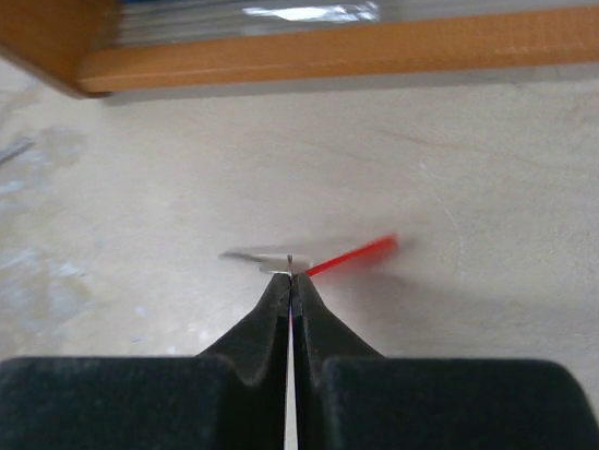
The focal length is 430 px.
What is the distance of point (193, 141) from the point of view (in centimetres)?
21.3

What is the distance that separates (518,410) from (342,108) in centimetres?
17.5

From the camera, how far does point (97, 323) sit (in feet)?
0.692

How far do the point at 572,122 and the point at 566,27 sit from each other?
3.5 centimetres

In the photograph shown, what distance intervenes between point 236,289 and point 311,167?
0.212ft

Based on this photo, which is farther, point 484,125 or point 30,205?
point 30,205

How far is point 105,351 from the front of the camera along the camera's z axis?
0.207 m

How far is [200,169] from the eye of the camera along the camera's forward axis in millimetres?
209

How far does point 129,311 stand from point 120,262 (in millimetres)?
25

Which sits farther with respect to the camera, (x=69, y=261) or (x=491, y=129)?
(x=69, y=261)

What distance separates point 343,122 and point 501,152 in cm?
6.7

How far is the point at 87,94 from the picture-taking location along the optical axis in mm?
219

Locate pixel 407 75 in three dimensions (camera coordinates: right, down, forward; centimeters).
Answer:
(4.7, -6.5, 18.8)

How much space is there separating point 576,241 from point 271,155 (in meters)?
0.129

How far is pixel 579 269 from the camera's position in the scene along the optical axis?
6.14 inches

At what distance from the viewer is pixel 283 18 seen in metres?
0.205

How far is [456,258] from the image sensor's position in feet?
0.554

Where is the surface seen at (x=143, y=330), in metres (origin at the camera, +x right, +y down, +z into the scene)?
(-0.075, 0.051, 0.203)

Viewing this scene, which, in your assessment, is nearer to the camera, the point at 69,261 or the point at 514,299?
the point at 514,299

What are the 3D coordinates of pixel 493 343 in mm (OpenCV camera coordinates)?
(73, 45, 160)

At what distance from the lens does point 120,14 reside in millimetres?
236

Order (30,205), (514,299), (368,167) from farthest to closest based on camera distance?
1. (30,205)
2. (368,167)
3. (514,299)

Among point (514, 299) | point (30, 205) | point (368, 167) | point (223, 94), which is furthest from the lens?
point (30, 205)
